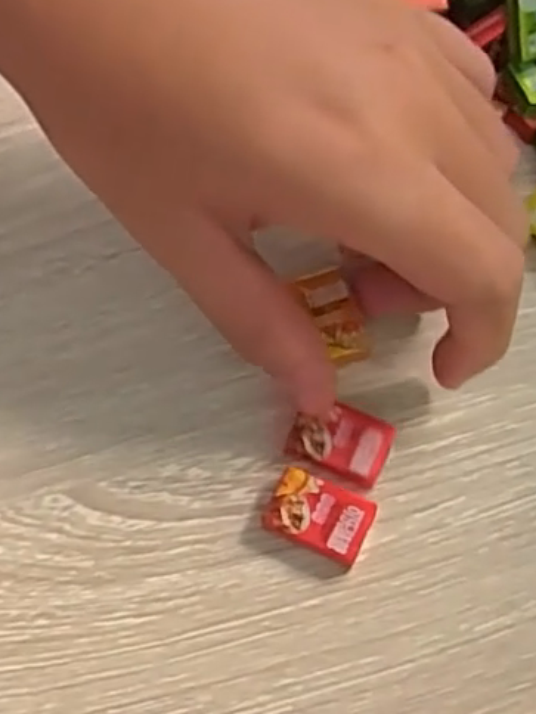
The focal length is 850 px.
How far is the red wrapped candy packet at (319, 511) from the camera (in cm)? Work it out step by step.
Opposite edges: (271, 490), (366, 537)
Physical size ≈ 2.7 cm
Apparent size = √((366 − 271)² + (537 − 490)²) = 106 px
Depth = focal length × physical size / apparent size = 850 × 2.7 / 106 = 21.7 cm
